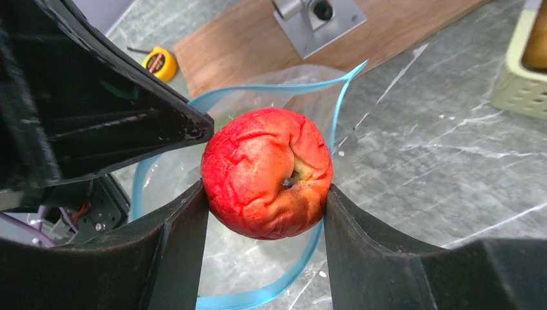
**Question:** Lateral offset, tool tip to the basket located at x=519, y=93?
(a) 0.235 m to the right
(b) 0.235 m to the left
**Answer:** a

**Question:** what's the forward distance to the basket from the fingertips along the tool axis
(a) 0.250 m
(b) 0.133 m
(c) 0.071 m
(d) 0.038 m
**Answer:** b

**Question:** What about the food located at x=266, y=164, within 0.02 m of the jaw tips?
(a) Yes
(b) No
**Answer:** b

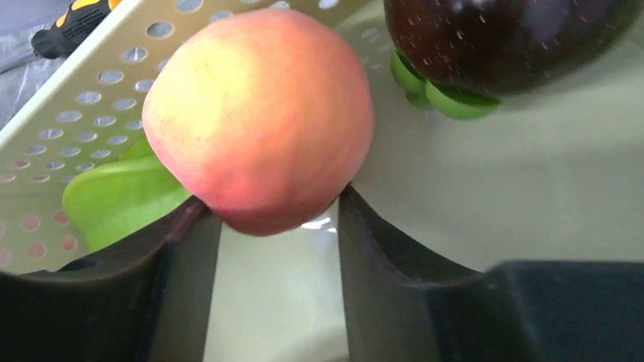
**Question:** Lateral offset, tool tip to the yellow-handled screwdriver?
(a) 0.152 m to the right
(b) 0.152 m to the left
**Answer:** b

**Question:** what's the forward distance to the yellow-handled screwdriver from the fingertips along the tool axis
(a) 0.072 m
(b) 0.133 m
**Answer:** b

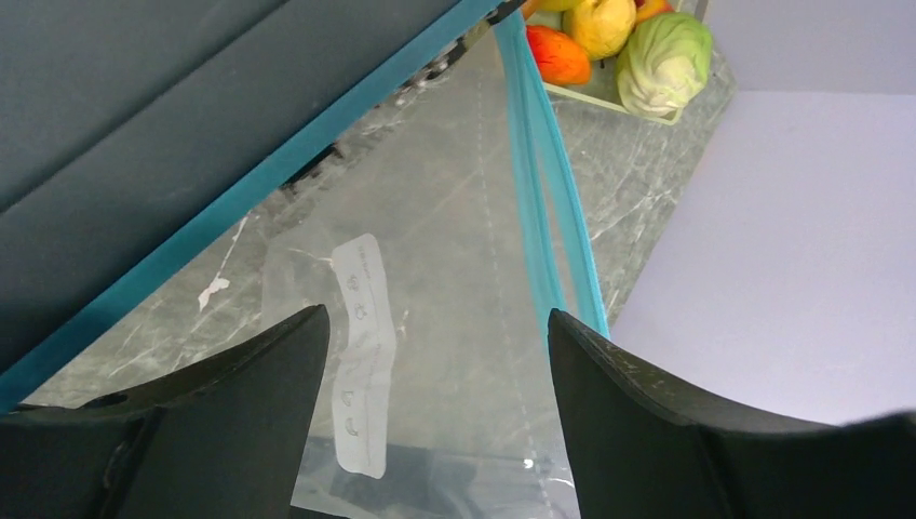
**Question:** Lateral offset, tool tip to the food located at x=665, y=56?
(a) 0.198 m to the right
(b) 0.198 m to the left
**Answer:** a

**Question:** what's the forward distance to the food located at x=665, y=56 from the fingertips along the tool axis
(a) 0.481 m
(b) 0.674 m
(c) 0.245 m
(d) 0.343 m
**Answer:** d

